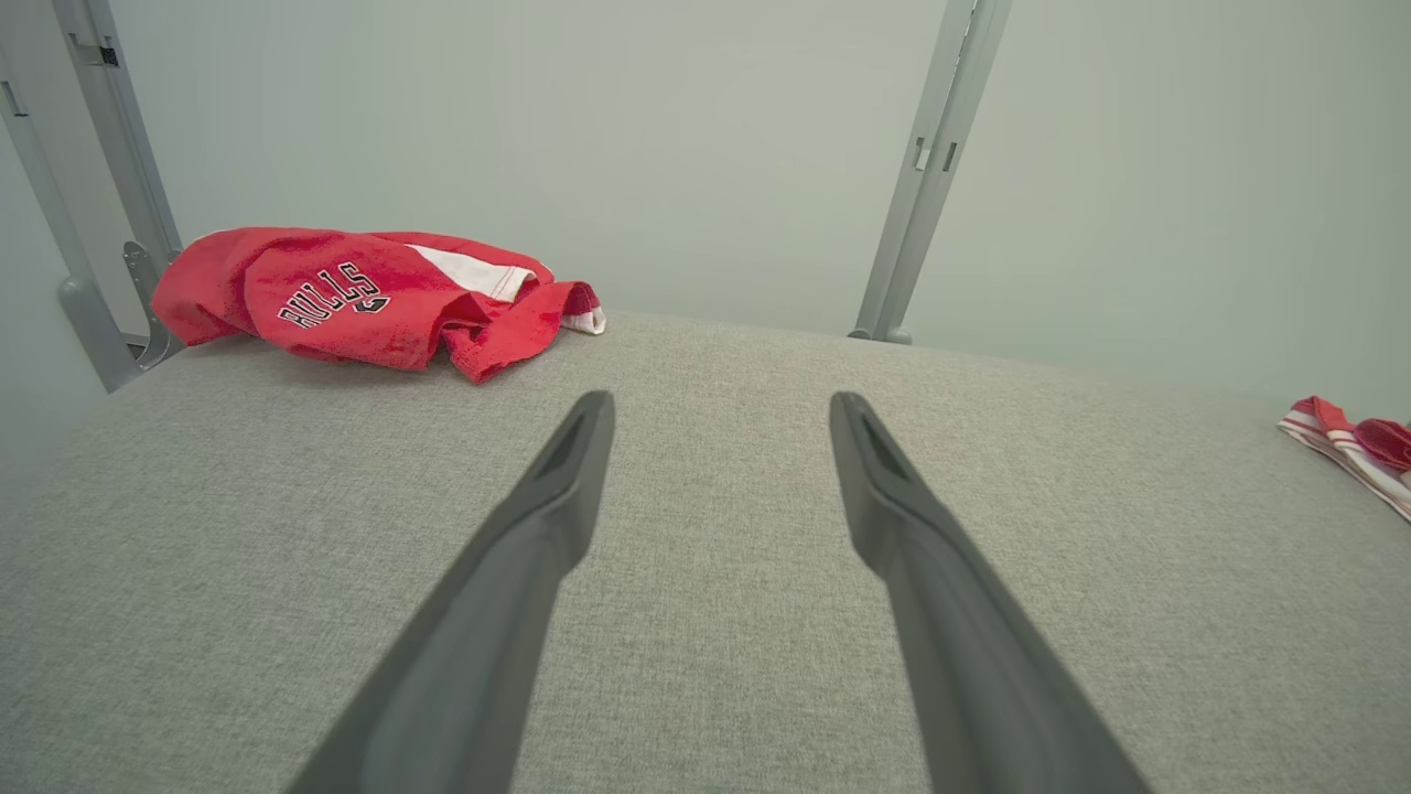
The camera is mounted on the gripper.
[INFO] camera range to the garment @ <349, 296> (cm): 31.2
